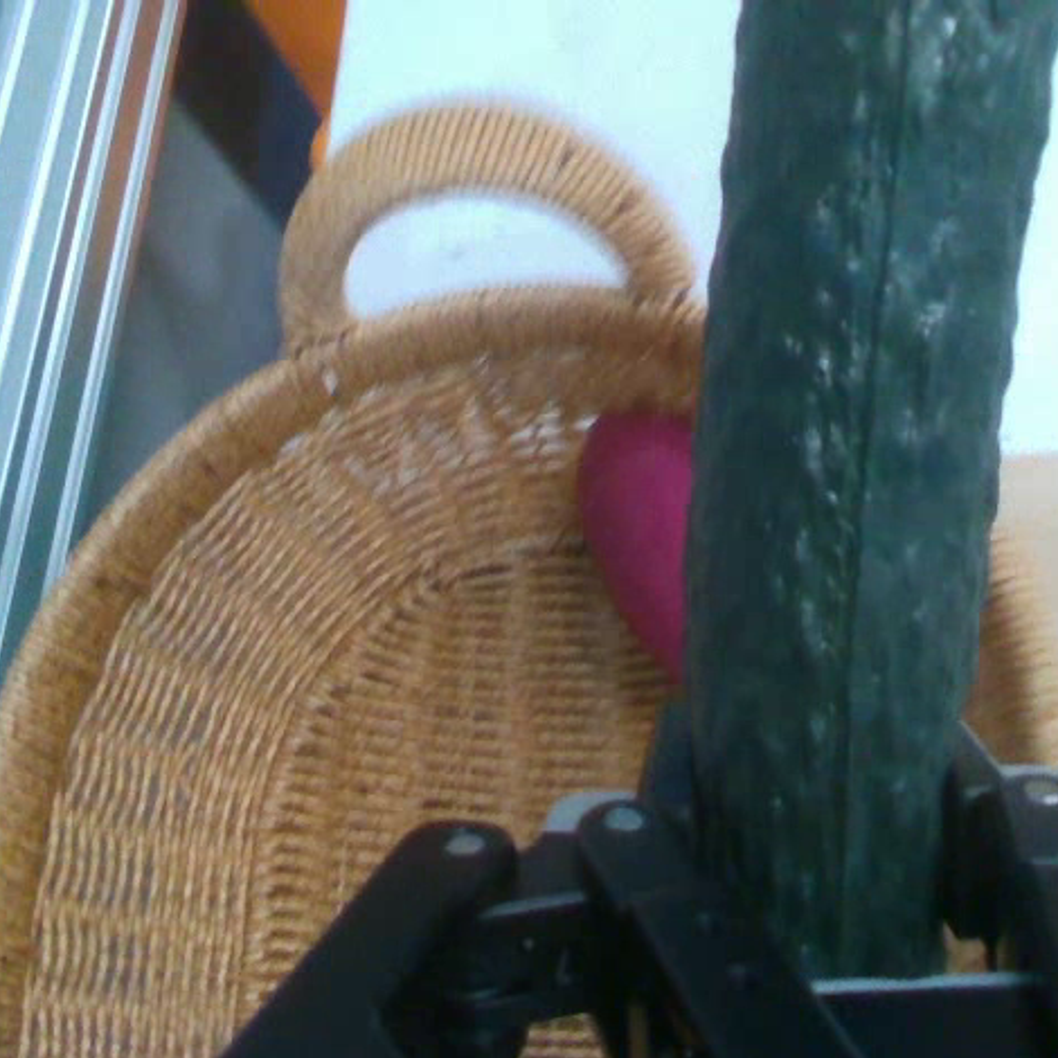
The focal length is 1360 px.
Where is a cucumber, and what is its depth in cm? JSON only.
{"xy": [890, 118], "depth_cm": 13.1}
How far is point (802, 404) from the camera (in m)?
0.137
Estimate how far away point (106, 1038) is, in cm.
35.9
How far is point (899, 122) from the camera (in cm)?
13.1
